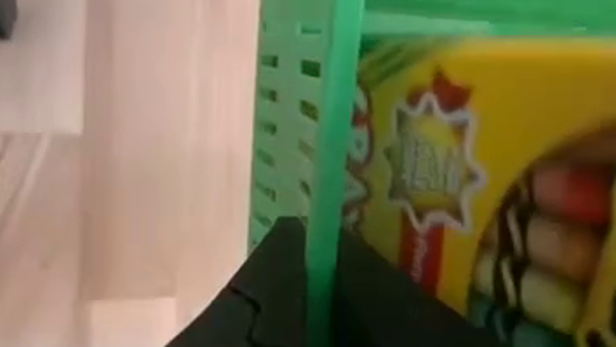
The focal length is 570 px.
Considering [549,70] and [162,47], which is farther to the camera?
[162,47]

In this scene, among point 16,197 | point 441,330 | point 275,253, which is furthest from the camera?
point 16,197

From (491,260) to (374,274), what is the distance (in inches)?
1.13

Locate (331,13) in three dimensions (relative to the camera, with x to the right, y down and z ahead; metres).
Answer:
(0.003, -0.023, 0.081)

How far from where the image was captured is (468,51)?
4.10 inches

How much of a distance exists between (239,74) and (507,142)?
8.72 inches

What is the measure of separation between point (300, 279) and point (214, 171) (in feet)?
0.718

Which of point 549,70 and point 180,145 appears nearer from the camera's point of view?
point 549,70

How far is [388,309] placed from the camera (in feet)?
0.232

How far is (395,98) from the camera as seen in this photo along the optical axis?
12.0cm

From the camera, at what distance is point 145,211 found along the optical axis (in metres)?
0.275

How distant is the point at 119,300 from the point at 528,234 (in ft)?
0.721

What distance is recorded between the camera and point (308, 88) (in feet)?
0.330

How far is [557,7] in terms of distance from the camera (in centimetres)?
15.7

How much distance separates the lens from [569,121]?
0.088 metres

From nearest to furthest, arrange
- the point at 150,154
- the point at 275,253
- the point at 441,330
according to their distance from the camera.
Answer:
the point at 441,330 < the point at 275,253 < the point at 150,154

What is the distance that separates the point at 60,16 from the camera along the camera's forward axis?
262 mm

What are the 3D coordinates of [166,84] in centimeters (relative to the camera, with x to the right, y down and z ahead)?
(-7.3, -4.6, 28.3)

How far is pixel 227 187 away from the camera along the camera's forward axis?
11.57 inches

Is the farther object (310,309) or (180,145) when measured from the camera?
(180,145)

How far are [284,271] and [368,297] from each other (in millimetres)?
13

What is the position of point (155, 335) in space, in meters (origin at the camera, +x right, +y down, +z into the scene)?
(-0.075, 0.079, 0.273)
